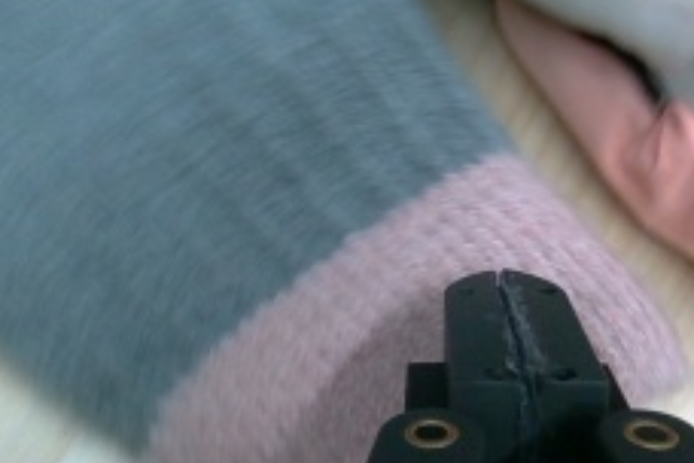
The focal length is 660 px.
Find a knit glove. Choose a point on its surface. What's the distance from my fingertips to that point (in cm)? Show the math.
Where the fingertips would meet: pixel (501, 324), depth ≈ 11.2 cm
Knit glove: pixel (168, 156), depth ≈ 12.6 cm
Ahead = object depth - fingertip depth = 12.6 - 11.2 = 1.4 cm
Right of the fingertips ≈ -6.2 cm
Down from the fingertips ≈ -3.1 cm
Total distance = √(ahead² + right² + down²) = √(1.4² + (-6.2)² + (-3.1)²) = 7.1 cm
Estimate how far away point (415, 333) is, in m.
0.106
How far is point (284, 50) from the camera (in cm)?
14.4
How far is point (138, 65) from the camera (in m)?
0.141
